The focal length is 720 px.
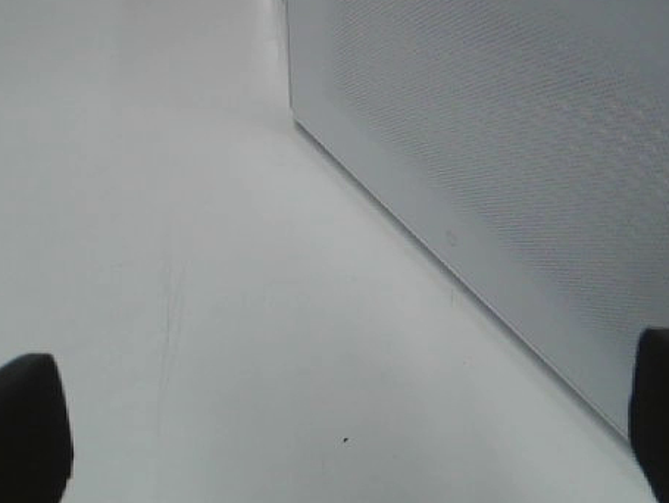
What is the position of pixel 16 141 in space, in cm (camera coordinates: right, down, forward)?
(-23.4, -8.1, 54.3)

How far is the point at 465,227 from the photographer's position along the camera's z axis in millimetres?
426

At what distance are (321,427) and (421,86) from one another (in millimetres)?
193

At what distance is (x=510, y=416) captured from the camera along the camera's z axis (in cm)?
40.3

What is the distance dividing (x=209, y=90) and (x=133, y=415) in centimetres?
28.3

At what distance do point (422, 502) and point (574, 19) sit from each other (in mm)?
241

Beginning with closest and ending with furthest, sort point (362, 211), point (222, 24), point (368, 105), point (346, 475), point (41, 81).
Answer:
point (346, 475) < point (368, 105) < point (362, 211) < point (41, 81) < point (222, 24)

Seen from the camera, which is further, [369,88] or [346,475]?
[369,88]

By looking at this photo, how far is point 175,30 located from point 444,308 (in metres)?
0.363

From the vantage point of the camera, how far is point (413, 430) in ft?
1.305

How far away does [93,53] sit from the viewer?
61.3cm

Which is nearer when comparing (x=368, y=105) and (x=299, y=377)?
(x=299, y=377)

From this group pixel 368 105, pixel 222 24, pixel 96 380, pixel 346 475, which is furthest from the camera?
pixel 222 24

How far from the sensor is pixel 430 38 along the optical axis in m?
0.367

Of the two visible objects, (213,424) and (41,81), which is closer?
(213,424)

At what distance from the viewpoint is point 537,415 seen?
0.403 metres

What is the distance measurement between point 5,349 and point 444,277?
0.265 meters

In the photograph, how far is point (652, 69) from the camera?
10.51 inches

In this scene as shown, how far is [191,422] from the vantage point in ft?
1.312

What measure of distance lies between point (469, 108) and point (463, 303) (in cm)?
13.5

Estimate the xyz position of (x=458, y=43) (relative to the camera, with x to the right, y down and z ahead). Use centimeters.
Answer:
(6.1, -10.2, 35.2)

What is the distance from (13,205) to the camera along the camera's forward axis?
50.2 cm

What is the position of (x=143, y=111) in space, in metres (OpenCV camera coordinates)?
(-0.149, -0.109, 0.566)
